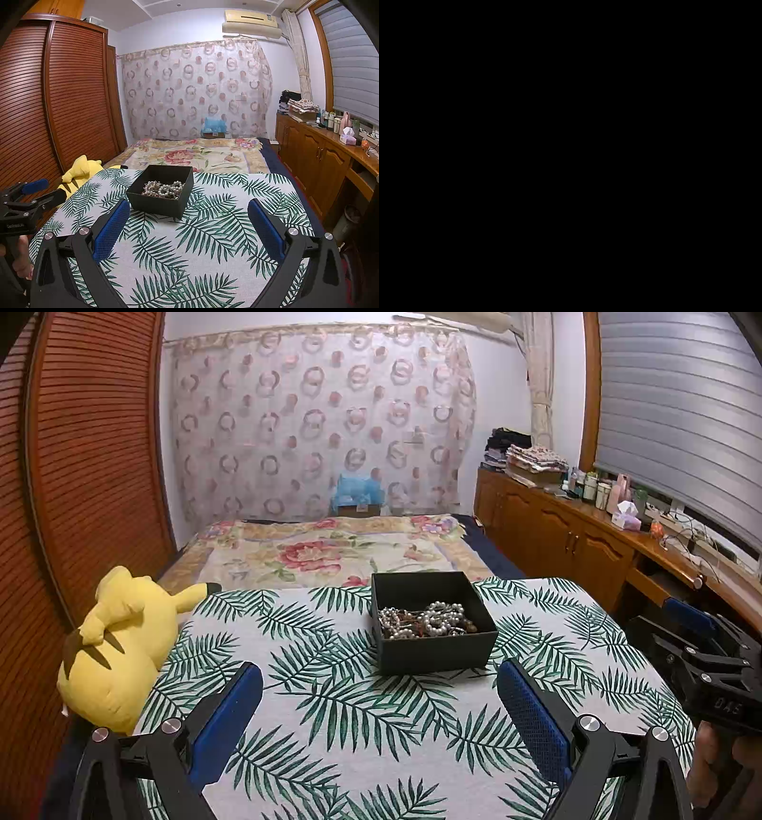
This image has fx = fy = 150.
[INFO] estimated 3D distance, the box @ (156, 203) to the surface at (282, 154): 2.1 m
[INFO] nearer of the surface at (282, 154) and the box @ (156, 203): the box @ (156, 203)
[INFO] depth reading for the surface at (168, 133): 2.3 m
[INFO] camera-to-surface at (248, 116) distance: 2.0 m
